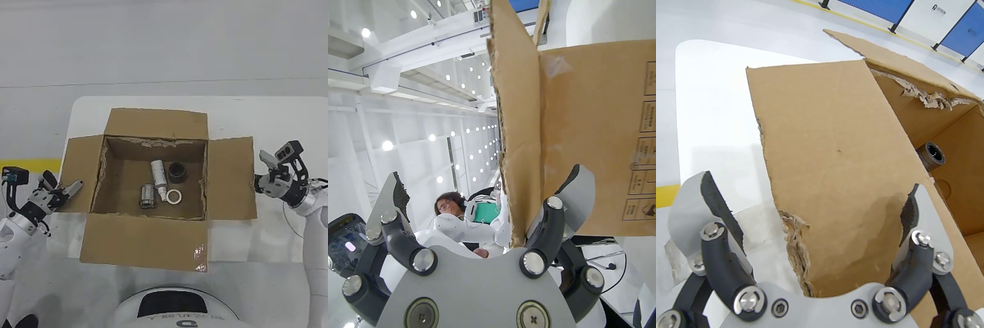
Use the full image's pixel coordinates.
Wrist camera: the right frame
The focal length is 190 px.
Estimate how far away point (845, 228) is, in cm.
11.8
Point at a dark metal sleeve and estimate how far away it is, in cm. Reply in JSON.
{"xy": [932, 155], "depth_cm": 36.0}
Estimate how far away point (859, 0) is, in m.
2.625
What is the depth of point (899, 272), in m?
0.072
